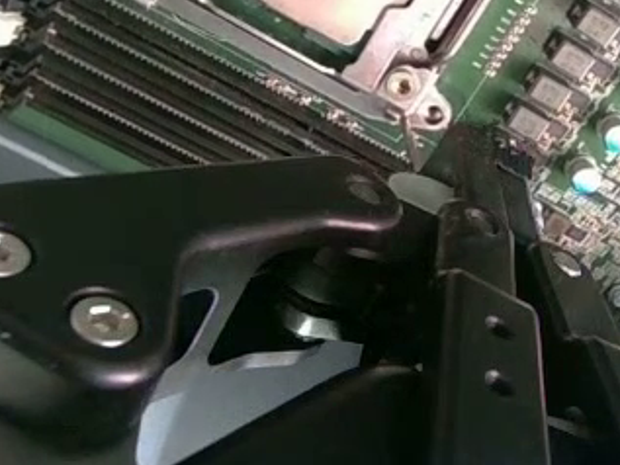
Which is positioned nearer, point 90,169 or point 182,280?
point 182,280

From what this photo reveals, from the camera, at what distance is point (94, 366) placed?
0.070m

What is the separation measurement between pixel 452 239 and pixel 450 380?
36 millimetres

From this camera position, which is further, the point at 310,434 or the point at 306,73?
the point at 306,73

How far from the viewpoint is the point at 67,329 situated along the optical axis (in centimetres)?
7.3

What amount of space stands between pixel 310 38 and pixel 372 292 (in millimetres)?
106

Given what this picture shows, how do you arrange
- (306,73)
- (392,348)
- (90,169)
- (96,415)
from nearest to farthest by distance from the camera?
(96,415) < (392,348) < (306,73) < (90,169)

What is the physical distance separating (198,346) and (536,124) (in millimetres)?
133

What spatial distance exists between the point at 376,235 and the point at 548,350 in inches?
1.13

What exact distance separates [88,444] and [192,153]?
6.13 inches

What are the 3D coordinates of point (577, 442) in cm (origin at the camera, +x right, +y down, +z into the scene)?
(3.1, 2.4, 8.7)

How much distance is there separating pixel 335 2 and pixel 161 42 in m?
0.049

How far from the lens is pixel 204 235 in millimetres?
91

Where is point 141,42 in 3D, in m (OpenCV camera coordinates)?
(-0.043, -0.050, 0.209)

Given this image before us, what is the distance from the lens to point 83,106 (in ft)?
0.724

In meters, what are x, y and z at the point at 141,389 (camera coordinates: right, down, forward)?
(-0.015, 0.014, 0.073)

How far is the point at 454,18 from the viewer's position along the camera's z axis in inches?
7.59

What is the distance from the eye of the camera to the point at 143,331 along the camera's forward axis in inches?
2.97

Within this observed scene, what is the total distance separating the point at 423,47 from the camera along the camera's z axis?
0.648 feet

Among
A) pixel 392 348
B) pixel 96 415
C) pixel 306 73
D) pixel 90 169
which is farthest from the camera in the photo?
pixel 90 169

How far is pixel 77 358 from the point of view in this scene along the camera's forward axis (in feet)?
0.231

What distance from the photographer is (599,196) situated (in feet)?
0.705
